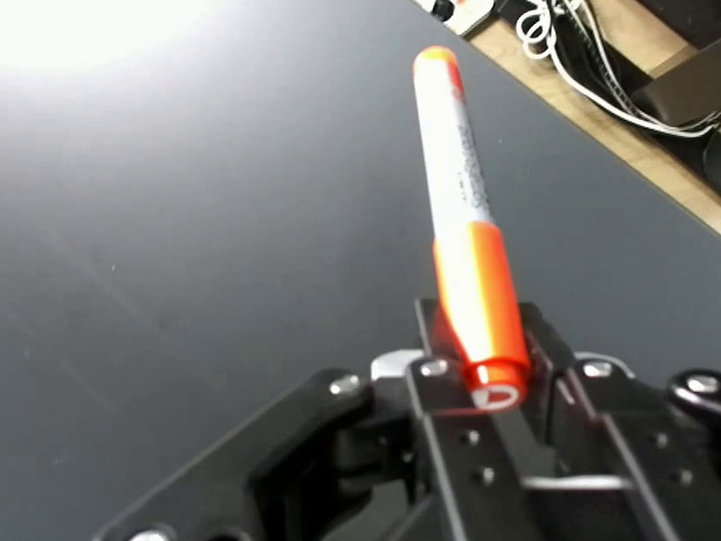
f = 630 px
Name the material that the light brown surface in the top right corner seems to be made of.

Wood

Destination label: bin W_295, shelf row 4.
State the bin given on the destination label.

The destination bin is W_295.

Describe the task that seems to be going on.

Gripping a marker

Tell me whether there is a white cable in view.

Yes, there is a white cable in the top right corner.

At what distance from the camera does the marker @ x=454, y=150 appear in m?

0.183

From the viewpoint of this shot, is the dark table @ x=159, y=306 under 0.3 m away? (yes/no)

No.

